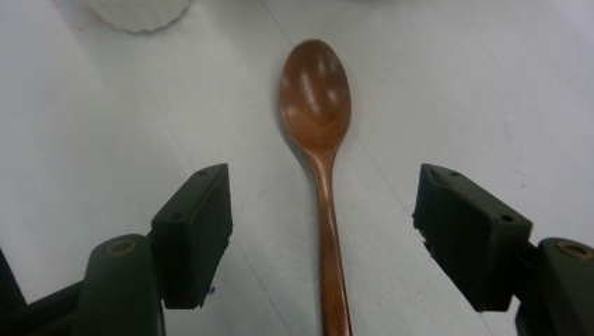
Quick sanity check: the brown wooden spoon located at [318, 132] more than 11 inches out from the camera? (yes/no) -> no
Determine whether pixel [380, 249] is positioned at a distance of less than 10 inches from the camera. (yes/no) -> yes
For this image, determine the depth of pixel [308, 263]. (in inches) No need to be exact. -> 7
